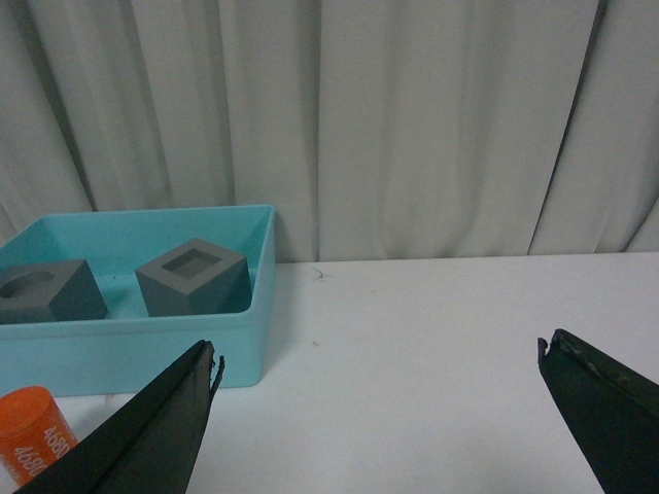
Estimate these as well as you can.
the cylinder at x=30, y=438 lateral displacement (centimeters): 22.9 to the left
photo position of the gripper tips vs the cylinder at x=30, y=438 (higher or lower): higher
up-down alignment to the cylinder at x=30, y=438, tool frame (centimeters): 20.0 down
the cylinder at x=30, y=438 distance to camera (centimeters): 30.0
